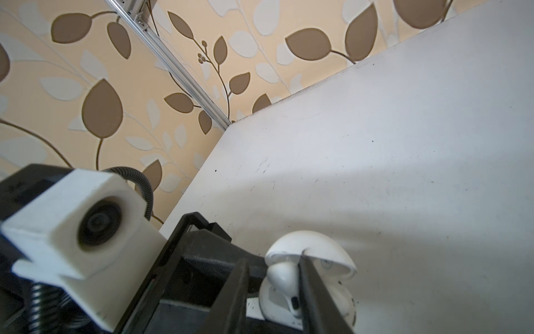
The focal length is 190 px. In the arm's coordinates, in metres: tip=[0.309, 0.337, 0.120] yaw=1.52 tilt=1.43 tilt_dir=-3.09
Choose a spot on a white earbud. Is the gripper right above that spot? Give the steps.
White earbud: at (282, 284)
Where the gripper would land: (350, 328)
Offset right in the image: about 0.004 m
Offset up in the image: about -0.008 m (as if seen from straight overhead; perspective puts the point's pixel above the landing spot)
Image right, in the arm's axes = (cos(yaw), sin(yaw)) = (cos(1.52), sin(1.52)) = (0.051, 0.999)
Image up, in the arm's axes = (-sin(yaw), cos(yaw)) = (-0.999, 0.051)
Move = offset right * image right + offset up * image up = 0.004 * (0.051, 0.999) + (-0.008) * (-0.999, 0.051) = (0.008, 0.004) m
Target = tip + move = (0.309, 0.337) + (0.008, 0.004) = (0.317, 0.341) m
Distance to move = sqrt(0.008^2 + 0.004^2) = 0.009 m
Lined up (within 0.02 m)? 0.009 < 0.02, so yes
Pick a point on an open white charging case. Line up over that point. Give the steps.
Open white charging case: at (312, 245)
Where the gripper would land: (350, 328)
Offset right in the image: about 0.021 m (as if seen from straight overhead; perspective puts the point's pixel left of the landing spot)
Offset up in the image: about 0.008 m
Image right, in the arm's axes = (cos(yaw), sin(yaw)) = (cos(1.52), sin(1.52)) = (0.051, 0.999)
Image up, in the arm's axes = (-sin(yaw), cos(yaw)) = (-0.999, 0.051)
Move = offset right * image right + offset up * image up = 0.021 * (0.051, 0.999) + 0.008 * (-0.999, 0.051) = (-0.007, 0.021) m
Target = tip + move = (0.309, 0.337) + (-0.007, 0.021) = (0.302, 0.358) m
Distance to move = sqrt((-0.007)^2 + 0.021^2) = 0.022 m
Lined up to begin with (within 0.02 m)? 0.022 >= 0.02, so no
